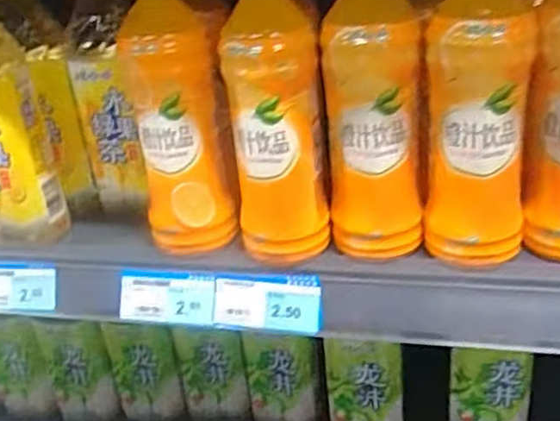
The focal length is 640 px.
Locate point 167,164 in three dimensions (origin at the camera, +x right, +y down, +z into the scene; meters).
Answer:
(-0.080, -0.033, 0.455)

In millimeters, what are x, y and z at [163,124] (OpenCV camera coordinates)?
(-80, -59, 440)

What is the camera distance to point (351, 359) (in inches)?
22.12

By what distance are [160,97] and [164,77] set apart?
1.6 cm

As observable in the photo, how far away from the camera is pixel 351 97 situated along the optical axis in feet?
1.337

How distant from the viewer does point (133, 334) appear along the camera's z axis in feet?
2.008

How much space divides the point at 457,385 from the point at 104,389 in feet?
1.166

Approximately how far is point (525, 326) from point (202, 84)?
0.269 metres

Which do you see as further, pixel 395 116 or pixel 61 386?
pixel 61 386

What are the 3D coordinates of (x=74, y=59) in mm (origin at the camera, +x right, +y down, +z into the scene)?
(-163, -119, 506)

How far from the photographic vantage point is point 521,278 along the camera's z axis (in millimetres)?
425

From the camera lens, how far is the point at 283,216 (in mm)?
443

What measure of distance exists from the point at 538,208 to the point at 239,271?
0.703 ft

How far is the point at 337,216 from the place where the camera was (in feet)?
1.495

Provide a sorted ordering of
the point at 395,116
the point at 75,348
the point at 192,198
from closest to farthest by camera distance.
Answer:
the point at 395,116
the point at 192,198
the point at 75,348

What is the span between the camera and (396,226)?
0.443 metres

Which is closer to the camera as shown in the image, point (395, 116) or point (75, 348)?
point (395, 116)

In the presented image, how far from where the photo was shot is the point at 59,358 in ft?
2.122

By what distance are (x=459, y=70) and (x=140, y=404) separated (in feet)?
1.559

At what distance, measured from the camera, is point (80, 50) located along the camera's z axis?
50.3 centimetres

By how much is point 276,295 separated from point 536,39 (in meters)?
0.236

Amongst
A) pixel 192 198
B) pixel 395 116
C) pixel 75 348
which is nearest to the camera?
pixel 395 116
